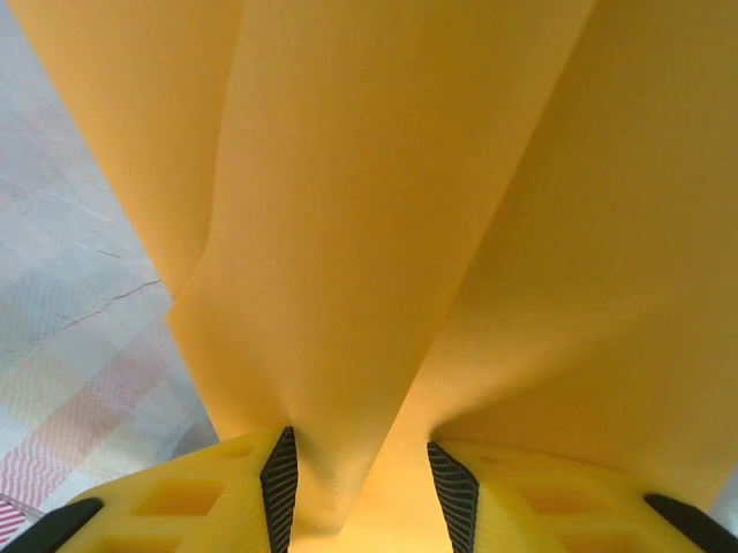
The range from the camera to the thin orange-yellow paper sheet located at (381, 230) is 6.1 centimeters.
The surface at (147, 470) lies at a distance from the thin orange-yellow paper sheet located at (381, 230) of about 5.3 centimeters.
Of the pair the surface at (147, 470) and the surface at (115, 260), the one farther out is the surface at (115, 260).
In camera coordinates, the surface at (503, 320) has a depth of 6.3 centimeters.
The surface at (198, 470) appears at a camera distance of 7.1 centimeters.
